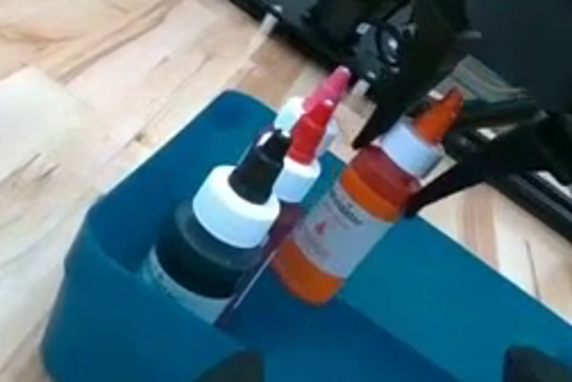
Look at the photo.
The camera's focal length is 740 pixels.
<question>Is the white cap @ column 239, row 219 to the left or right of the bottle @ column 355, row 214 in the image?
A) left
B) right</question>
<answer>A</answer>
<question>which direction does the blue bin @ column 411, row 342 need to be dragged to reach the white cap @ column 239, row 219, right or left?
A) left
B) right</question>
<answer>A</answer>
<question>Tell me whether the blue bin @ column 411, row 342 needs to go down or up in the image to reach the white cap @ column 239, row 219.
A) down
B) up</question>
<answer>B</answer>
<question>From the camera's point of view, does the blue bin @ column 411, row 342 need to move closer or farther to get to the white cap @ column 239, row 219?
A) closer
B) farther</question>
<answer>A</answer>
